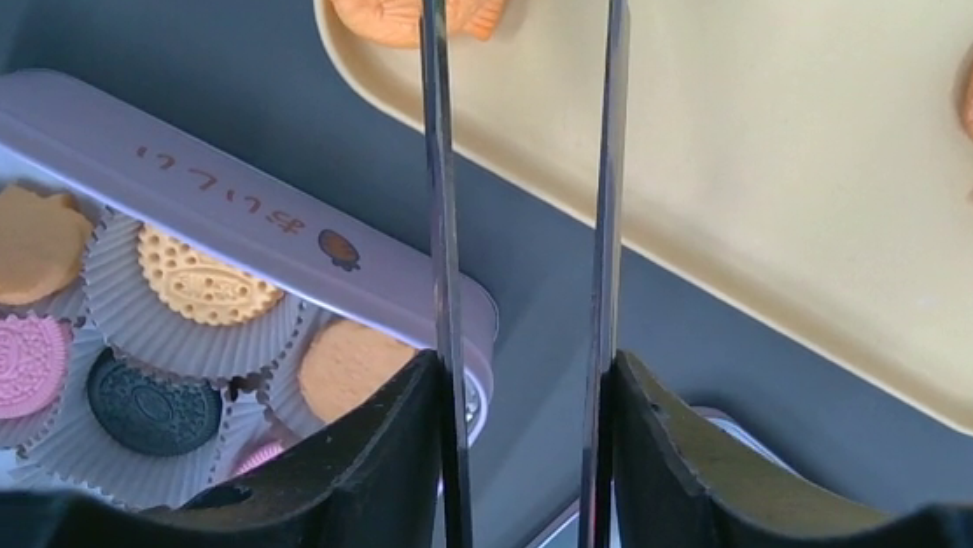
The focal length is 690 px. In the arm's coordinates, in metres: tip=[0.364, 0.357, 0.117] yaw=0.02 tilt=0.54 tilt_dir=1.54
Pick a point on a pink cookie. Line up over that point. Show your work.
Pink cookie: pixel (25, 351)
Spot straight below the gripper: (522, 236)
Error right in the image ≈ -0.169 m
Error up in the image ≈ -0.035 m
Image right, in the arm's axes = (cos(yaw), sin(yaw)) = (cos(0.02), sin(0.02)) = (1.000, 0.020)
Image up, in the arm's axes = (-sin(yaw), cos(yaw)) = (-0.020, 1.000)
Move = error right × image right + error up × image up = -0.169 × (1.000, 0.020) + (-0.035) × (-0.020, 1.000) = (-0.168, -0.038) m
Goal = tip + move = (0.364, 0.357) + (-0.168, -0.038) = (0.196, 0.319) m
Length of the move = √((-0.168)² + (-0.038)²) = 0.172 m
Lined up to begin with (within 0.02 m)? 0.172 ≥ 0.02, so no
